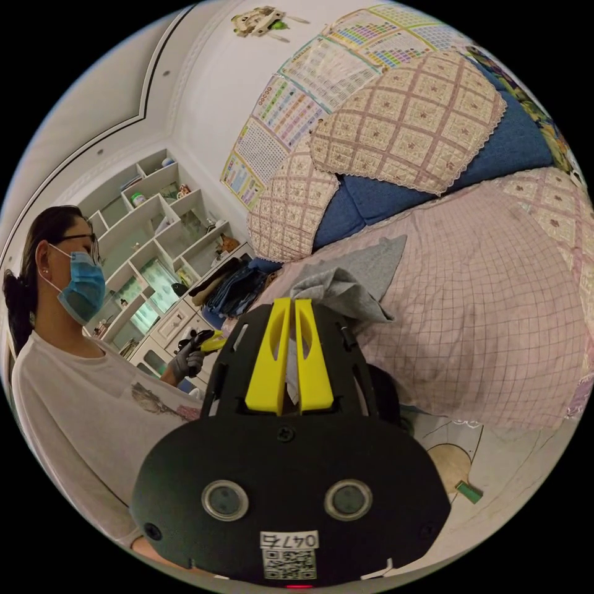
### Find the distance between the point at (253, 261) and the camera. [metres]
About 2.181 metres from the camera.

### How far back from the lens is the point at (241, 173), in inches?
About 79.1 inches from the camera.

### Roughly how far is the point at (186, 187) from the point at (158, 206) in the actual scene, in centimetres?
My estimate is 64.2 centimetres.

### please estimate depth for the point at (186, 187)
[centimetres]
It's roughly 238.4 centimetres from the lens.

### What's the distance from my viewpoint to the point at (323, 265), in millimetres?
It's roughly 1014 millimetres from the lens.

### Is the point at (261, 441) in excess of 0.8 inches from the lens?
Yes

